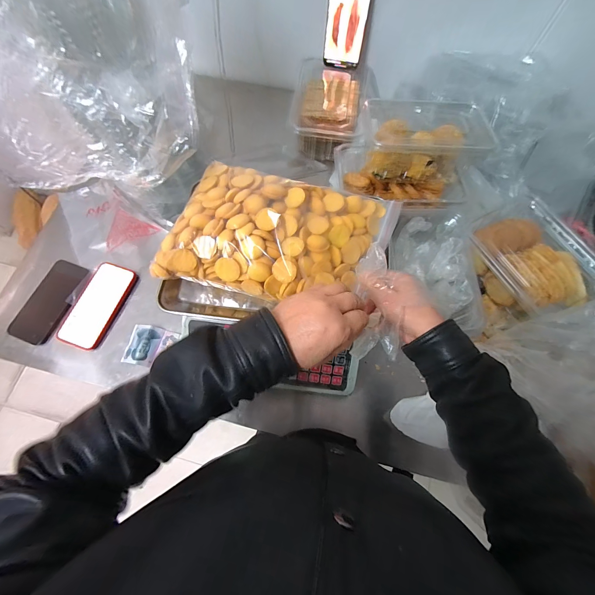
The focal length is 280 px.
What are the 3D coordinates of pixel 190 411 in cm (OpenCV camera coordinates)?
(-8.4, 9.0, 22.3)

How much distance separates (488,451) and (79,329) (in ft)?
2.054

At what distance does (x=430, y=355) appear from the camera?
295mm

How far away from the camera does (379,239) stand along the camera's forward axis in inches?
15.60

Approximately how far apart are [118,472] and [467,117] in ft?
2.136

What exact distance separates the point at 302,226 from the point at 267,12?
0.582m

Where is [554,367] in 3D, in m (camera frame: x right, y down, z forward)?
(0.322, 0.088, 0.353)

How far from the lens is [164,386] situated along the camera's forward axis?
22.2 cm

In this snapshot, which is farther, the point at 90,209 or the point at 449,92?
the point at 90,209

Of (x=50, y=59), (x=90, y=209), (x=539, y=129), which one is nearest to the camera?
(x=50, y=59)

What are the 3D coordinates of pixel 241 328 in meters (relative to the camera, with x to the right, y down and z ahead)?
(-0.048, 0.027, 0.244)

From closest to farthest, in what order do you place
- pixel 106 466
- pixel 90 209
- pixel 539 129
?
pixel 106 466 < pixel 539 129 < pixel 90 209

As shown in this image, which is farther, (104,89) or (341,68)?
(341,68)

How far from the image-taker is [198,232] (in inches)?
13.70

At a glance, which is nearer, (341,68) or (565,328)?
(565,328)

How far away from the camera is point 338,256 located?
37.4 centimetres

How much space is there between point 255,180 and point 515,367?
400 millimetres

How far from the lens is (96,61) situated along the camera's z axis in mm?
339

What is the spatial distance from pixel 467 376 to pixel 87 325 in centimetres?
59.7

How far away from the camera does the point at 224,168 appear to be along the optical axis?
0.404 metres

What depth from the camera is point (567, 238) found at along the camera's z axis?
467 millimetres

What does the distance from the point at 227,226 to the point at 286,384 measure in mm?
255

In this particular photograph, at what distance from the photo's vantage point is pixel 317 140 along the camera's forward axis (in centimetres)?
61.0
